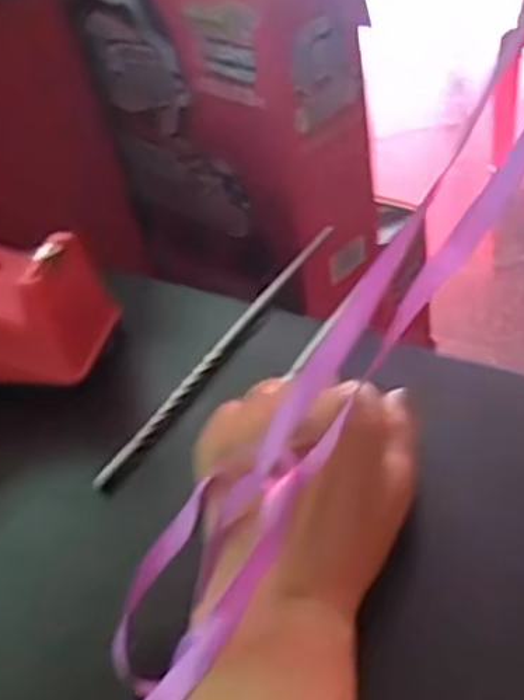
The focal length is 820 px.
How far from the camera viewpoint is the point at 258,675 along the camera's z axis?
10.17 inches

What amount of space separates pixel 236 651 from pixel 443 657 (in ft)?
0.559

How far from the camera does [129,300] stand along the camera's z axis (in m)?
0.498

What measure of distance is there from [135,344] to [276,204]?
0.213m

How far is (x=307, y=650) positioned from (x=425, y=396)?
15.5cm

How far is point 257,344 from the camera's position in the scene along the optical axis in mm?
457

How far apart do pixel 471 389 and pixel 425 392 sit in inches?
0.88

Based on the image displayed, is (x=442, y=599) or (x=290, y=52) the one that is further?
(x=290, y=52)

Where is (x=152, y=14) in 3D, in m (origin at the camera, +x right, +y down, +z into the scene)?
(-0.079, -0.246, 0.633)

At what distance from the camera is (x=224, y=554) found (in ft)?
1.030

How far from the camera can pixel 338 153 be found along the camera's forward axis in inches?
25.51

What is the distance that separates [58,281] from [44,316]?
1.9 cm

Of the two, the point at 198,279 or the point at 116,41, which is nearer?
the point at 116,41

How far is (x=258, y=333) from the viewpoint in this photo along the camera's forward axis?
45.6 cm

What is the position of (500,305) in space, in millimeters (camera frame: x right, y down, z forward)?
(482, -88, 1613)

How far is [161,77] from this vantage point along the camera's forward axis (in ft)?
2.187

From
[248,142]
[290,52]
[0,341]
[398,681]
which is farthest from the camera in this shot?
[248,142]

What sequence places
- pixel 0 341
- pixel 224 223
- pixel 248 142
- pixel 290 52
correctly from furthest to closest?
pixel 224 223 > pixel 248 142 > pixel 290 52 > pixel 0 341

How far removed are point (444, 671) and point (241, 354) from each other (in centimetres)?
19.8

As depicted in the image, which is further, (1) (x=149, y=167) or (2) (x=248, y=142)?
(1) (x=149, y=167)

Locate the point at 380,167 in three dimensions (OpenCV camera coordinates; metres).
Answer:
(0.313, -0.470, 2.144)

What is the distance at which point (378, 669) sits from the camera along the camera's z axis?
0.393 meters

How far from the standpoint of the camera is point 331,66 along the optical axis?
62.0cm
